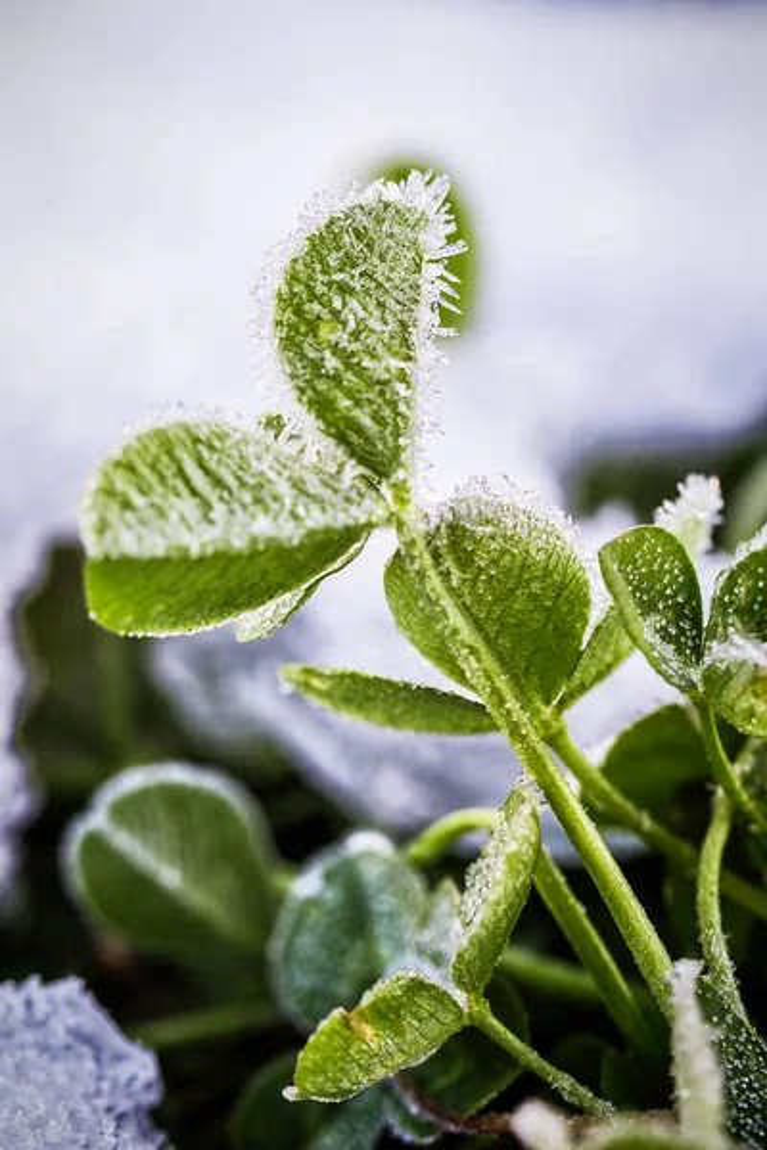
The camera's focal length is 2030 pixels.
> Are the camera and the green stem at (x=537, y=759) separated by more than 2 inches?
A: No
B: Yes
B: Yes
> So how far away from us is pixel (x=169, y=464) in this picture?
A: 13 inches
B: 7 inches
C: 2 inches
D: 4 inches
D: 4 inches
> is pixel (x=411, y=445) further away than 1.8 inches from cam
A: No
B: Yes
B: Yes
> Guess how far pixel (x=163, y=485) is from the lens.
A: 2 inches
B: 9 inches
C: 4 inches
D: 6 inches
C: 4 inches
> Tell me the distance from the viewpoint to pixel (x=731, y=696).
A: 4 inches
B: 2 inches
A: 4 inches
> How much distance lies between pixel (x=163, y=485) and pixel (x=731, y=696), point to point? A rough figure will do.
1 inch
